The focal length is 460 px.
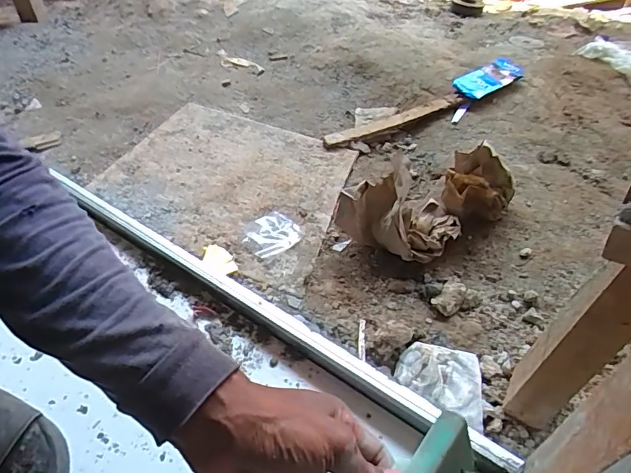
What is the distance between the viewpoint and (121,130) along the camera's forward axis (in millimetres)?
819

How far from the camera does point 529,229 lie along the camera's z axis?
0.578 metres

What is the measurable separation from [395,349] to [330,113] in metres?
0.474

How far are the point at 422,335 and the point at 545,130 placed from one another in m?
0.411

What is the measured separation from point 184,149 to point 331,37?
0.405m

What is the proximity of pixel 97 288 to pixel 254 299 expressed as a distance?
19.2 cm

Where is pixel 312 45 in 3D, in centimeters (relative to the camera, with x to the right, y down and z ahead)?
(-0.5, -39.0, 93.7)

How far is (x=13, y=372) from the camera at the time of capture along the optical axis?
0.446 meters

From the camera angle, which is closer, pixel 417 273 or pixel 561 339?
pixel 561 339

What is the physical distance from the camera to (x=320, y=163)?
720 mm

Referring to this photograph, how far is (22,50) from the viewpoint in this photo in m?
0.991

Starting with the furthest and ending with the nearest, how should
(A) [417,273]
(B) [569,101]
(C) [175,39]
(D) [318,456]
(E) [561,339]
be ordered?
(C) [175,39] > (B) [569,101] > (A) [417,273] > (E) [561,339] > (D) [318,456]

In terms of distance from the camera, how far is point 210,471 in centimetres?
28.8

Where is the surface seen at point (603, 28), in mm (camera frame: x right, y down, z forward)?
(563, -407, 899)

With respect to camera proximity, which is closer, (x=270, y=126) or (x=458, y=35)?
(x=270, y=126)

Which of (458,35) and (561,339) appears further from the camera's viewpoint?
(458,35)

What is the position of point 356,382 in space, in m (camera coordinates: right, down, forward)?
(0.037, 0.130, 0.410)

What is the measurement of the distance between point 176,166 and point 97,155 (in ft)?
0.496

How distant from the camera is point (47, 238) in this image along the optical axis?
0.287 metres

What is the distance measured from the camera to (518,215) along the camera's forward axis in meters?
0.591

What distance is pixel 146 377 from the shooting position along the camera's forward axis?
27.9 cm

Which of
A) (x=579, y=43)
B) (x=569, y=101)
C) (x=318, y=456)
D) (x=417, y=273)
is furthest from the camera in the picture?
(x=579, y=43)

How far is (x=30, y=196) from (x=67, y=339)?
3.75 inches
